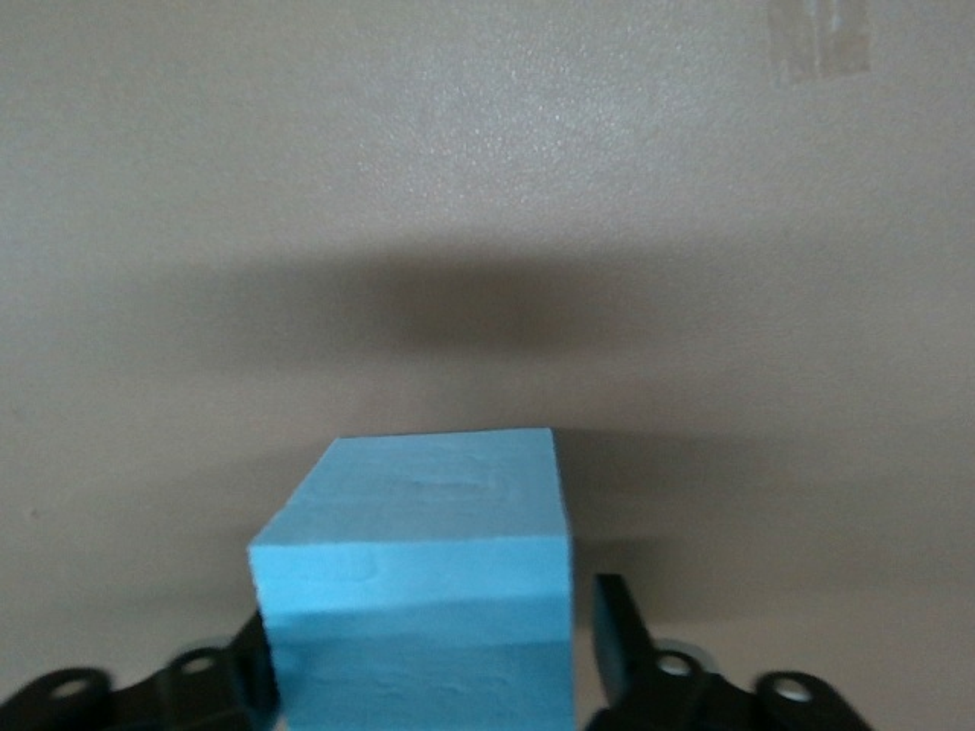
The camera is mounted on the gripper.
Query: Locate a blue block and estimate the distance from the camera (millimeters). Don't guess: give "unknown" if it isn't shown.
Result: (419, 587), 106mm
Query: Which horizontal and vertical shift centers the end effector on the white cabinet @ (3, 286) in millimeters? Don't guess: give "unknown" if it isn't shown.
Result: unknown
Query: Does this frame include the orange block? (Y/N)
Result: N
